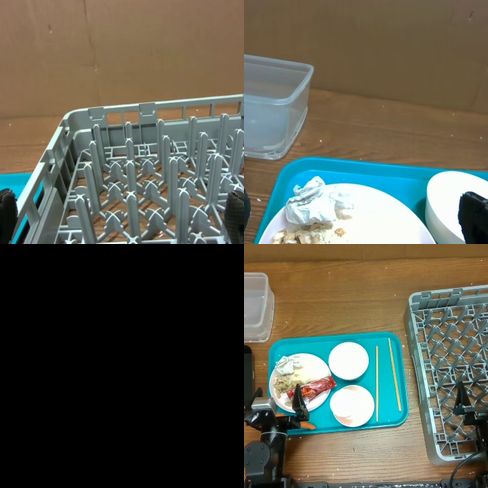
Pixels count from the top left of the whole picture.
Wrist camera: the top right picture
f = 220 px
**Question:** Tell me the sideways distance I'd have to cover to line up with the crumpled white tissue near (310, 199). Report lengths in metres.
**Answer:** Left 0.050 meters

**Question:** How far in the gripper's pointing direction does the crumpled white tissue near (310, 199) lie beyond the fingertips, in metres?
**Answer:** 0.111 meters

